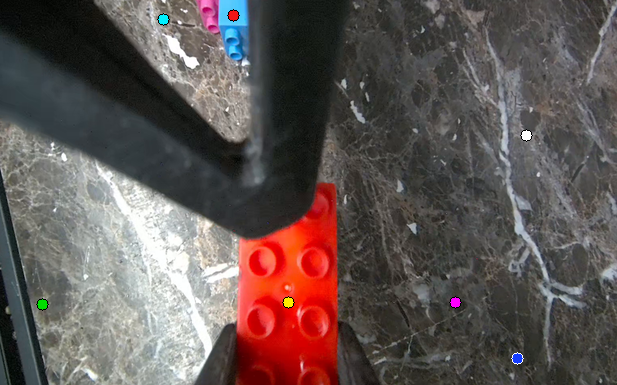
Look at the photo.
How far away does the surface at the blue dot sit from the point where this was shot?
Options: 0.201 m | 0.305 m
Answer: 0.201 m
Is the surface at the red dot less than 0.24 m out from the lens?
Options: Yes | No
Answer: Yes
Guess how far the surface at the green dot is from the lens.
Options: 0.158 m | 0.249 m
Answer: 0.158 m
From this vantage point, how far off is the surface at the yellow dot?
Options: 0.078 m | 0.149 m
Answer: 0.078 m
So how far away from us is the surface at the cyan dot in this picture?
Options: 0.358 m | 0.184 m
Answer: 0.184 m
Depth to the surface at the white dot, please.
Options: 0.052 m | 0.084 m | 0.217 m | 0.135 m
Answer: 0.217 m
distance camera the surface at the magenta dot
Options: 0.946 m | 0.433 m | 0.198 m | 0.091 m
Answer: 0.198 m
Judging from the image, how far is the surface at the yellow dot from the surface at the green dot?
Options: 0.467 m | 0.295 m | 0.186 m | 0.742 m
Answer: 0.186 m
